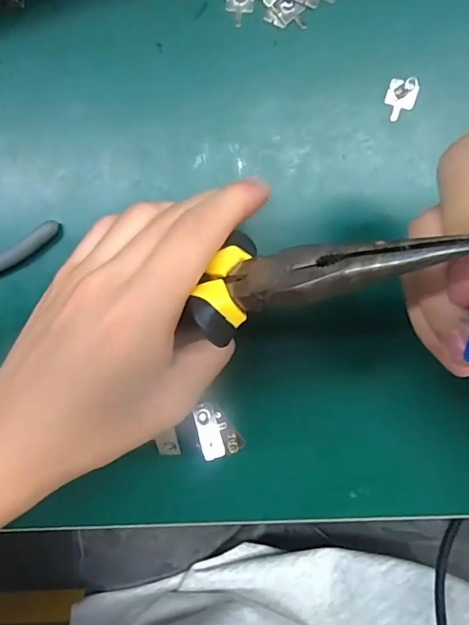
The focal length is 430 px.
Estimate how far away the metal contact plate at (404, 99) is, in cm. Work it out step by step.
Endpoints: (407, 77), (393, 122)
Physical size ~ 2.4 cm
Apparent size = sqrt((407 - 393)**2 + (122 - 77)**2) = 47 px
Depth = focal length * physical size / apparent size = 430 * 2.4 / 47 = 22.0 cm
